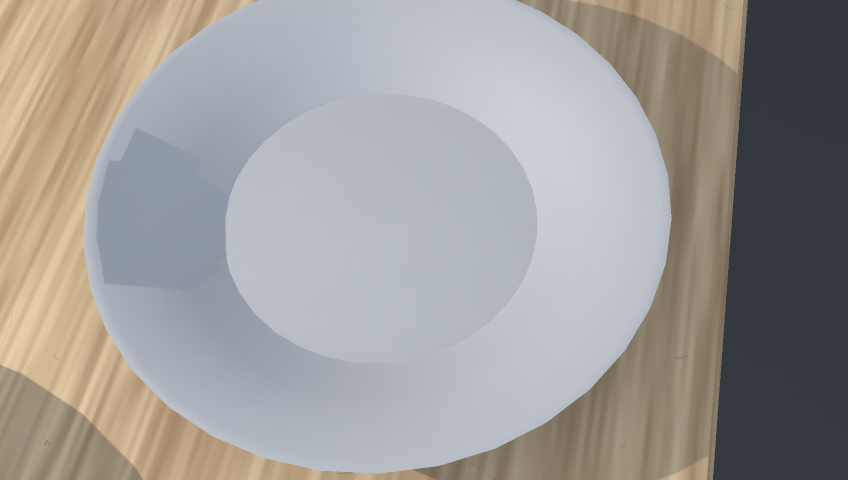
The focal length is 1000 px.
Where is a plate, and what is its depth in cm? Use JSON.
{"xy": [377, 228], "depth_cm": 31.2}
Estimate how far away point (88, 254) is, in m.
0.290
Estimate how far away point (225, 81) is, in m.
0.330
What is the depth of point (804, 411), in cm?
107.3
